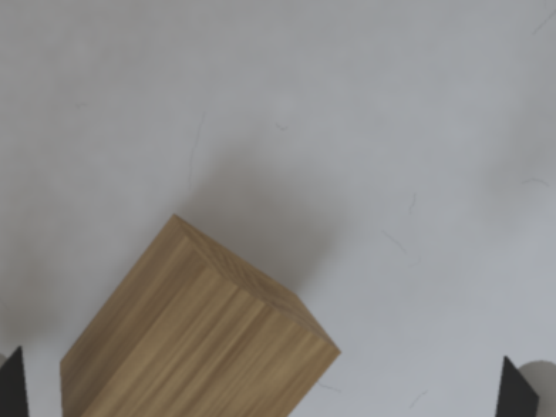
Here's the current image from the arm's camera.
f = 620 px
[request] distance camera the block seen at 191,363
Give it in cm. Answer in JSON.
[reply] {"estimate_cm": 13.2}
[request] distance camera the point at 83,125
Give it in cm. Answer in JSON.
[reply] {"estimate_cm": 13.7}
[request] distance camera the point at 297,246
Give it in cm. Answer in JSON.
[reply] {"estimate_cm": 16.6}
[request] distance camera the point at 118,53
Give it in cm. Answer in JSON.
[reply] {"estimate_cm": 13.4}
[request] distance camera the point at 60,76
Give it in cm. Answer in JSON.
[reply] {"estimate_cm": 13.2}
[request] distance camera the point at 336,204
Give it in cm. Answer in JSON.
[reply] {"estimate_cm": 16.5}
